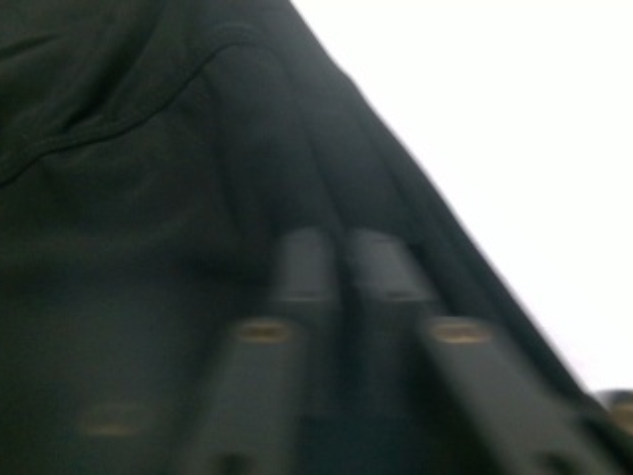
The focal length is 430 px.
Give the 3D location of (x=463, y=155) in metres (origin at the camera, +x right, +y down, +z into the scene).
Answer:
(0.050, -0.028, 0.150)

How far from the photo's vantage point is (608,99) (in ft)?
0.546

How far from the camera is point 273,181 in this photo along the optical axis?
167 mm

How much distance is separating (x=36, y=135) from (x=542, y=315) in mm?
215

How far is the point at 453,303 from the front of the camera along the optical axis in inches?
4.27

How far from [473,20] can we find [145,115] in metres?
0.148

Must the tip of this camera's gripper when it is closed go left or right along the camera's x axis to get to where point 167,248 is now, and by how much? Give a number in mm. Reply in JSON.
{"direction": "left", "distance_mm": 62}

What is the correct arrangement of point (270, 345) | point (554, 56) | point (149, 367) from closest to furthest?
point (270, 345) < point (149, 367) < point (554, 56)

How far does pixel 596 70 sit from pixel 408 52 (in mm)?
74

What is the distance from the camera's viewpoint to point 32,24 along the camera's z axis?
0.713 ft

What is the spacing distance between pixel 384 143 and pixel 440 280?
5.9 cm

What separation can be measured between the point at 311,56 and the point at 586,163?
110 millimetres

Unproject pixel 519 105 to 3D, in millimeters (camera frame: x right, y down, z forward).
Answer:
(75, -49, 163)

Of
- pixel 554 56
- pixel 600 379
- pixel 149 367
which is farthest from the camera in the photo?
pixel 554 56

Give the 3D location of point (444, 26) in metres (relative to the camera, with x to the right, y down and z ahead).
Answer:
(0.052, -0.087, 0.178)

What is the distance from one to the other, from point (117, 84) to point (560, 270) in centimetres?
20.2

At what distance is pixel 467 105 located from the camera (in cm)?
16.2

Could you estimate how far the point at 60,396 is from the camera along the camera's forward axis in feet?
0.458

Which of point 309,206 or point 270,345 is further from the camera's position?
point 309,206

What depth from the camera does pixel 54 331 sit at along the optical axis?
0.158m

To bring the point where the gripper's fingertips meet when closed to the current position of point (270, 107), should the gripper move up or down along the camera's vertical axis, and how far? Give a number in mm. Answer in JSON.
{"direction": "up", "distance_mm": 60}

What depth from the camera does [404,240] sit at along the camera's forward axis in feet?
0.431

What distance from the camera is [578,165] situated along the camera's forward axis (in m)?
0.153

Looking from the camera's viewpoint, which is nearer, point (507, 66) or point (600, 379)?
point (600, 379)

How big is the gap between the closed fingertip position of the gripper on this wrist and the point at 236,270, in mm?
59

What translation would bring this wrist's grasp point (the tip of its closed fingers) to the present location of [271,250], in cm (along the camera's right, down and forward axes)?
(-2.0, -0.2, 4.4)

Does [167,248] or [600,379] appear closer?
[600,379]
